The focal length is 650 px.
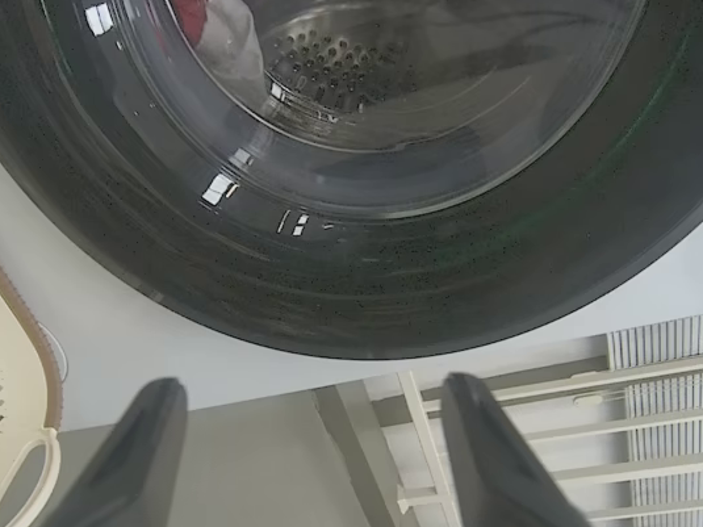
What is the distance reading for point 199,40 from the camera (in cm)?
46.5

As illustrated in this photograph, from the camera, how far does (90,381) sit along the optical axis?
54.2cm

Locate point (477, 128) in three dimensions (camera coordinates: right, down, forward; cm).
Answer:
(8.3, -8.8, 43.1)

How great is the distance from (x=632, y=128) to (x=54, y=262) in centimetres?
40.4

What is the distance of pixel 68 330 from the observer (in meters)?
0.511

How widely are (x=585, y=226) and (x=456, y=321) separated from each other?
3.84 inches

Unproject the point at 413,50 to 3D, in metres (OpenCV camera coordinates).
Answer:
(0.042, -0.144, 0.446)

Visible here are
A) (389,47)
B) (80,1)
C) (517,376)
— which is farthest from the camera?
(517,376)

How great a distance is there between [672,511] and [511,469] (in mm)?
2151

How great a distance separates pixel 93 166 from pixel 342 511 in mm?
1387

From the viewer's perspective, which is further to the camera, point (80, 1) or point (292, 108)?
point (292, 108)

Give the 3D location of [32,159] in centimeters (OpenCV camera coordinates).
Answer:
(-19.4, -6.3, 37.9)

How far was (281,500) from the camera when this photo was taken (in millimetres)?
1219

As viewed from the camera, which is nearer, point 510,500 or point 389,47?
point 510,500

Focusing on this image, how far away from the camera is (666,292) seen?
464mm

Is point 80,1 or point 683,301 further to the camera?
point 683,301

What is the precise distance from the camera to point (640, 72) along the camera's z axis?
363 millimetres

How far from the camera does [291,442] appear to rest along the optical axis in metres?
1.355

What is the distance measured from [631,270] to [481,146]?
12.0 centimetres

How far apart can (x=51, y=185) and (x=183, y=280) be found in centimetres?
10.0

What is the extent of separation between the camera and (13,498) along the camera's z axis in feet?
1.426

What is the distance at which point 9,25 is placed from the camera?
1.112 ft

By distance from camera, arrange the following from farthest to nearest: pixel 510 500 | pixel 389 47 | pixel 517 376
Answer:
1. pixel 517 376
2. pixel 389 47
3. pixel 510 500
